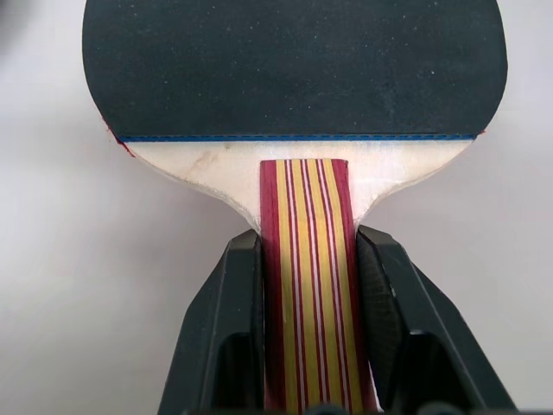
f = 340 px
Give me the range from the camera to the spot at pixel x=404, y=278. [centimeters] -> 6.7 centimeters
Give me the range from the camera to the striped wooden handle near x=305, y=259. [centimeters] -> 8.0 centimeters
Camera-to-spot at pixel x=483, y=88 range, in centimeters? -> 10.6 centimeters
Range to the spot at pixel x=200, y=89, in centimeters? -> 10.1 centimeters
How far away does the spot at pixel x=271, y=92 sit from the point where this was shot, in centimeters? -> 10.2 centimeters
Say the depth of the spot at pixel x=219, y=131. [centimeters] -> 9.9 centimeters
